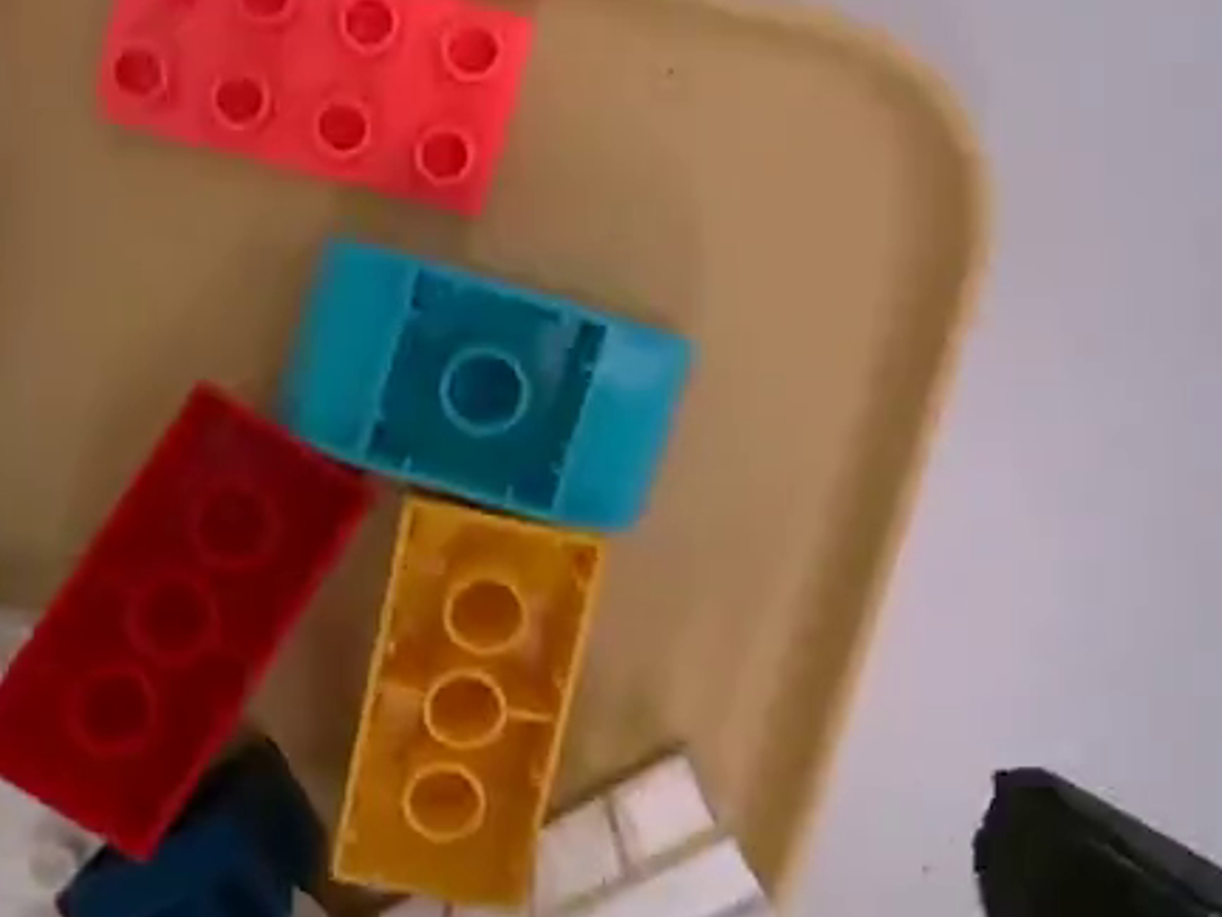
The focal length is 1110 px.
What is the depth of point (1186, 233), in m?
0.186
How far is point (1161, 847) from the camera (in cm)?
7.6
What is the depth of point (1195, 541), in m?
0.195
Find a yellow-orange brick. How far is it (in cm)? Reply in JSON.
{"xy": [470, 703], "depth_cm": 17.9}
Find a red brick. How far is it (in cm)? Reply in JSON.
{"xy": [318, 63], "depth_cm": 17.4}
